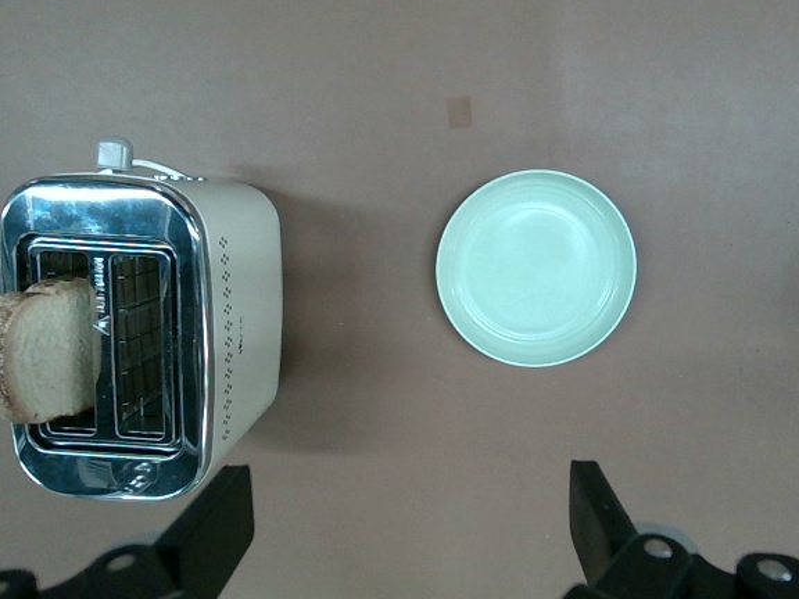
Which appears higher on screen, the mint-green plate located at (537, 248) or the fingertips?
The mint-green plate located at (537, 248)
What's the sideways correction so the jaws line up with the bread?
Left: 27.1 centimetres
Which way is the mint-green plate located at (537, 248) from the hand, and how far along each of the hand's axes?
Right: 10.1 centimetres, then up: 5.2 centimetres, then forward: 39.2 centimetres
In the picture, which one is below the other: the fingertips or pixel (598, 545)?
Pixel (598, 545)
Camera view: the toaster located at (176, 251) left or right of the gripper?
Left
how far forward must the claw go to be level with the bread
Roughly 20.9 centimetres
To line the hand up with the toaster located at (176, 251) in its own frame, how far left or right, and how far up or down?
Left: 18.2 centimetres, then up: 5.8 centimetres
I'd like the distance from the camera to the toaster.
Roughly 37.9 centimetres
